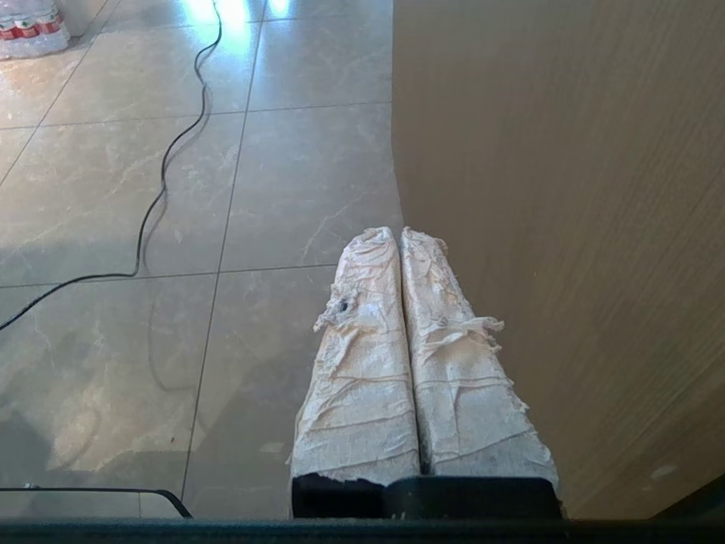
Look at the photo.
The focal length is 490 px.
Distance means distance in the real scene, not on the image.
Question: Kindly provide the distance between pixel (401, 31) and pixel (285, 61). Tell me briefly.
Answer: Roughly 770 mm in a straight line.

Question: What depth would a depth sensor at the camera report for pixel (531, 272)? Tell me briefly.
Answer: 356 mm from the camera.

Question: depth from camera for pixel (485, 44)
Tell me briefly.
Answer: Looks like 424 mm.

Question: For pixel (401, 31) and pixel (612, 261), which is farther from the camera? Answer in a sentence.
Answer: The farther one is pixel (401, 31).

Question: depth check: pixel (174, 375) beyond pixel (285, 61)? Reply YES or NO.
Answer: NO.

